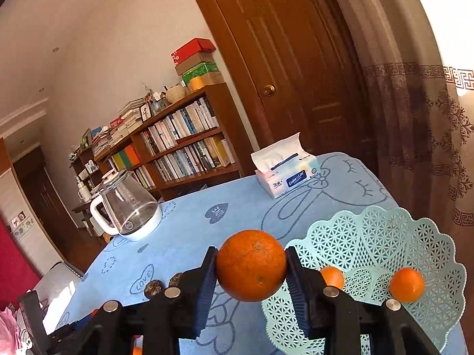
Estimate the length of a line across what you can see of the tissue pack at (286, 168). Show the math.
True span ≈ 10.4 cm
Edges: (273, 144), (296, 185)
Span in the image = √((296 - 273)² + (185 - 144)²) = 47 px
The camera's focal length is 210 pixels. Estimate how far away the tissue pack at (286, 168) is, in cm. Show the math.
Distance from the camera = focal length × true span / span in the image = 210 × 10.4 / 47 = 46.5 cm
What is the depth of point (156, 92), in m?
1.302
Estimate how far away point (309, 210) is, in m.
0.375
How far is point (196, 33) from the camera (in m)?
1.058
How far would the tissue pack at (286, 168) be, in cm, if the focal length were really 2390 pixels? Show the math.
Distance from the camera = focal length × true span / span in the image = 2390 × 10.4 / 47 = 528.9 cm
